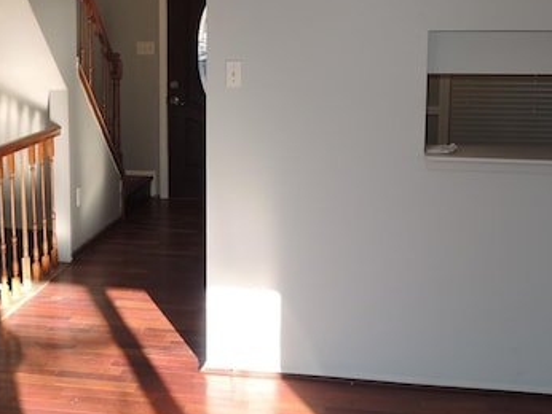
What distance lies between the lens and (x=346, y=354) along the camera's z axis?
3652 millimetres

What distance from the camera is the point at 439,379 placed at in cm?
363

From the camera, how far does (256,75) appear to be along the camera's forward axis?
3449 mm

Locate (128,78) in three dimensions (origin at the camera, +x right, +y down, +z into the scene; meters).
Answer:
(-1.27, -1.10, 7.17)

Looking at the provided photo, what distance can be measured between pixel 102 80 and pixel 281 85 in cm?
339

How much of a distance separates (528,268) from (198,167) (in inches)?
163

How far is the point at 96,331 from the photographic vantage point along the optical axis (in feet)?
13.5

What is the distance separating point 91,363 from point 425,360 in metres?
1.43

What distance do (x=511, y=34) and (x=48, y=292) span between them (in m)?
2.77

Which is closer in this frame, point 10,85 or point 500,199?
point 500,199

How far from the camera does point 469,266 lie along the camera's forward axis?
353 centimetres

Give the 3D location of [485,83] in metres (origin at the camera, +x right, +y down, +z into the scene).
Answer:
(0.90, -0.54, 3.73)

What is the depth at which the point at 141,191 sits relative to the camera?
22.8 feet

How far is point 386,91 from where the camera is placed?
342 centimetres

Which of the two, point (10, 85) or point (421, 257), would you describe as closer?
point (421, 257)

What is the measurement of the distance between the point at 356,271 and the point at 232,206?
581 mm

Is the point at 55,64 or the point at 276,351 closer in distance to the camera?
the point at 276,351

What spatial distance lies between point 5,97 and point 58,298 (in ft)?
3.95

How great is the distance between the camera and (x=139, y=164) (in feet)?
24.0

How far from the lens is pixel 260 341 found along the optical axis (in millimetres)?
3678

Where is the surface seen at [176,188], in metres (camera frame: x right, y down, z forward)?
(-0.87, -0.16, 7.32)
